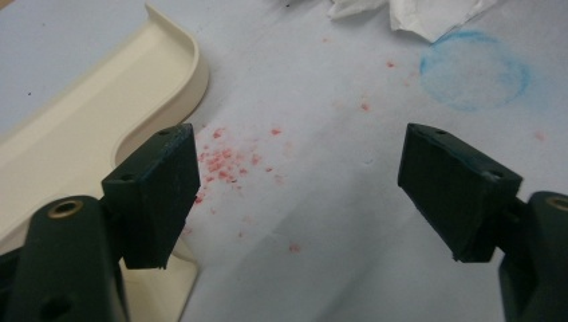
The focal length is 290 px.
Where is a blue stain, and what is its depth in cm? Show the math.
Position in the image: (474, 77)
Opposite edges: (436, 42), (505, 104)
Size in pixels = √((505 − 436)² + (104 − 42)²) = 93 px
Real size ≈ 4.6 cm
Distance from the camera = focal length × real size / size in pixels = 290 × 4.6 / 93 = 14.3 cm
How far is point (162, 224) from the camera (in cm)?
7.9
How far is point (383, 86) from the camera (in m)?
0.146
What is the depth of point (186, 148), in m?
0.098
